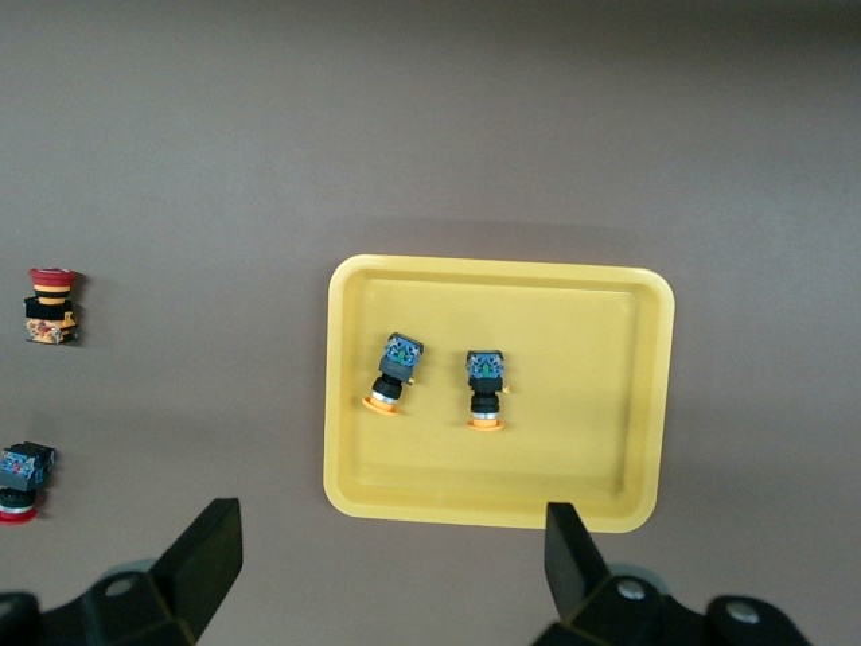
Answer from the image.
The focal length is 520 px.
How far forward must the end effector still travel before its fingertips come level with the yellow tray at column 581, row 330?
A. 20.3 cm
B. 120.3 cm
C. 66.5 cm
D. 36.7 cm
D
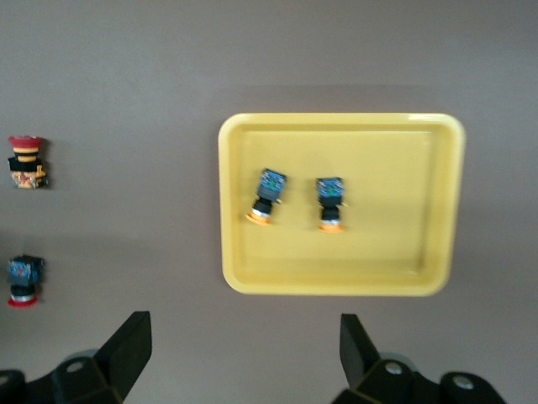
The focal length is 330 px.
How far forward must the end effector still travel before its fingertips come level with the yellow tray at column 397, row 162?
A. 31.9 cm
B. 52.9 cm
A
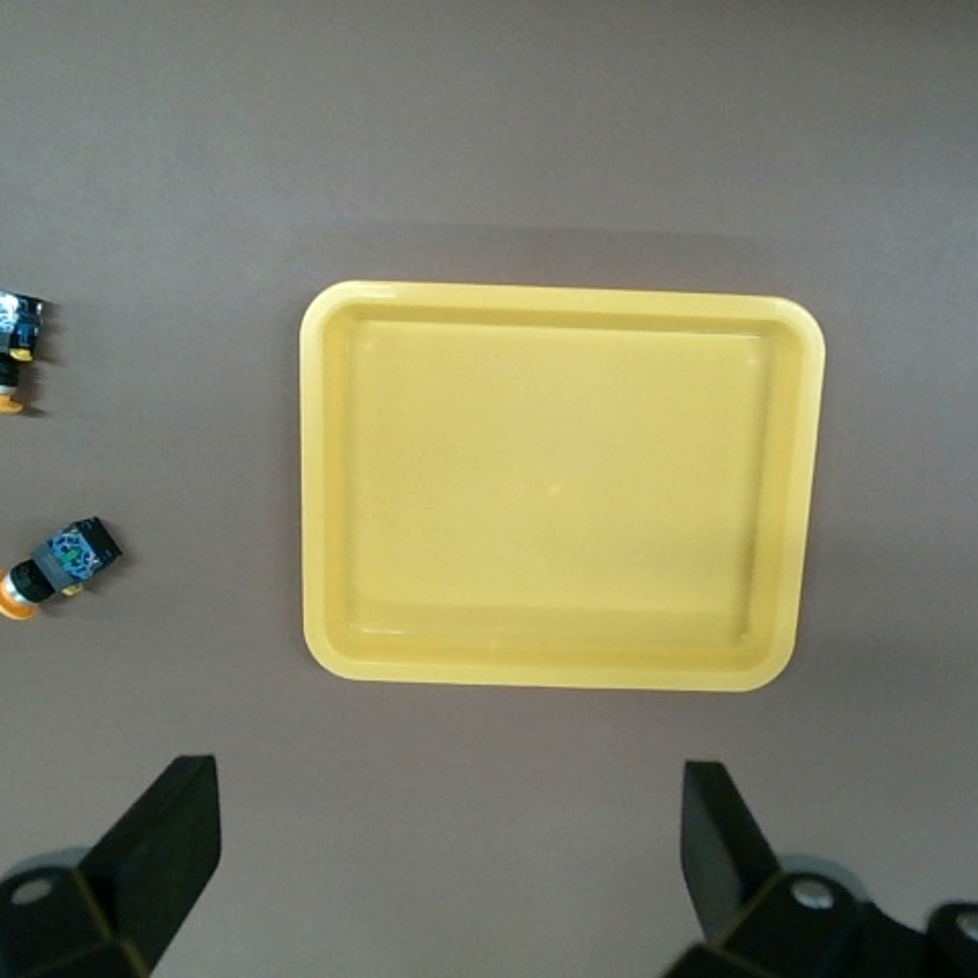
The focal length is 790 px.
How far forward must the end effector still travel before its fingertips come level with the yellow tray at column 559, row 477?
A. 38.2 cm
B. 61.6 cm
A
